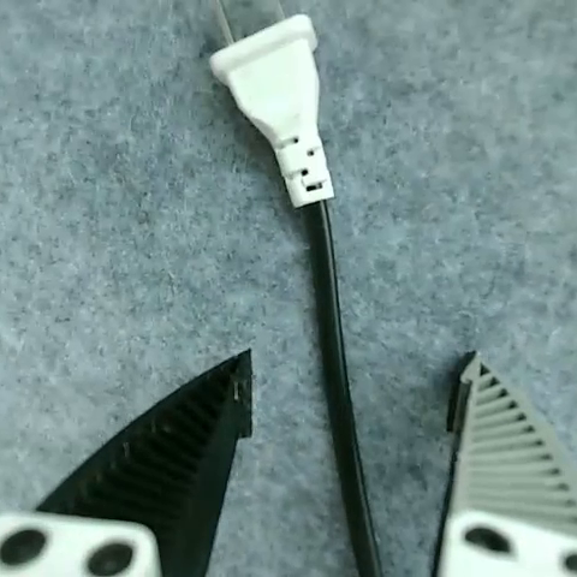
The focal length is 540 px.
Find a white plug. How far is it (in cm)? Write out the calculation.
Position in the image: (267, 69)
Endpoints: (256, 33), (332, 196)
Apparent span = sqrt((332 - 256)**2 + (196 - 33)**2) = 180 px
Actual span ~ 4.0 cm
Distance = focal length * actual span / apparent span = 540 * 4.0 / 180 = 12.0 cm
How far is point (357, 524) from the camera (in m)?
0.139
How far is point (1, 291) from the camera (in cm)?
16.0
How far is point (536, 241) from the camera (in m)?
0.127
